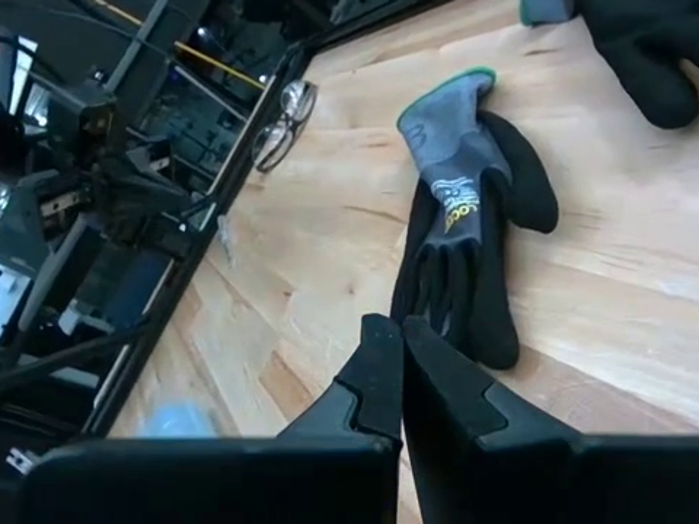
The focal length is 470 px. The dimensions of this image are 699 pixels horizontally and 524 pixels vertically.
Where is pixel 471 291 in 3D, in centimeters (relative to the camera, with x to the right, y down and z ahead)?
(6.5, 1.6, 25.1)

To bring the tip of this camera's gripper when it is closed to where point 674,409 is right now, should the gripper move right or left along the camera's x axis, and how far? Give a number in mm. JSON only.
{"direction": "right", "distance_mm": 107}

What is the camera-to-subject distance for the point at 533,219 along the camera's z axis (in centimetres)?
23.5

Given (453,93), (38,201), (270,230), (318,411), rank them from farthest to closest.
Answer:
(270,230), (38,201), (453,93), (318,411)

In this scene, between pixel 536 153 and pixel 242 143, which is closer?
pixel 536 153

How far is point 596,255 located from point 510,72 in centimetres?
17.4

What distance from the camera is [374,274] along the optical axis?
0.356 m

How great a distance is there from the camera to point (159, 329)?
730 mm

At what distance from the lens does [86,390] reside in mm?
2812

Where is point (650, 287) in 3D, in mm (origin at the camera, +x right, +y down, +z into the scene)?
(127, 11, 195)

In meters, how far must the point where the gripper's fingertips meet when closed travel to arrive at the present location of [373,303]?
0.234

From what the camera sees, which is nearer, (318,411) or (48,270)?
(318,411)

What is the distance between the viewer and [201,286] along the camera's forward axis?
26.45 inches

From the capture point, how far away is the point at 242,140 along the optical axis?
79.2cm

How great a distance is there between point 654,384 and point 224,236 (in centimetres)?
59.6

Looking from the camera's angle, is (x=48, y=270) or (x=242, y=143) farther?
(x=48, y=270)

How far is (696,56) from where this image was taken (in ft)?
0.669

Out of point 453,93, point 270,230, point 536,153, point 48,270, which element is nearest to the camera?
point 536,153

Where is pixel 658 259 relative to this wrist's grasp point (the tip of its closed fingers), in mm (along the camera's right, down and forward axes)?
(119, -20, 89)

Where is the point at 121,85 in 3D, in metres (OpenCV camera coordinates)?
(-0.501, -0.390, 1.048)

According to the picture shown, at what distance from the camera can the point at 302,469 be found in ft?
0.110

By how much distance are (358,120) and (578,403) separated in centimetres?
37.8

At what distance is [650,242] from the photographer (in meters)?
0.203

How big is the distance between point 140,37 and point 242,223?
63.9 cm

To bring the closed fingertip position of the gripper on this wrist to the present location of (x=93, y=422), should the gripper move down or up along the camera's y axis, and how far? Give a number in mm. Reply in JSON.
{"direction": "down", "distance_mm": 233}

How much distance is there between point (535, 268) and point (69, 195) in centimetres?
38.8

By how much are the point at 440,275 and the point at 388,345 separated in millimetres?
192
